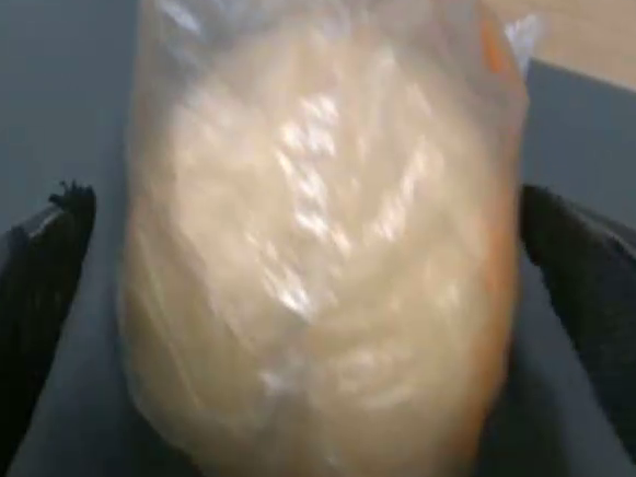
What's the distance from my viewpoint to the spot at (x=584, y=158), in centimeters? 16.4
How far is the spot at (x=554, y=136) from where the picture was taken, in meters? 0.168
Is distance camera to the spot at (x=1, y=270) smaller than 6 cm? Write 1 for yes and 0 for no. 0
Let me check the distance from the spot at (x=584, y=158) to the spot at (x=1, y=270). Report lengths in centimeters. 15.4
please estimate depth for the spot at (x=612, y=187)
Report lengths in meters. 0.158
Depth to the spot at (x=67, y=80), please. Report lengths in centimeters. 15.7
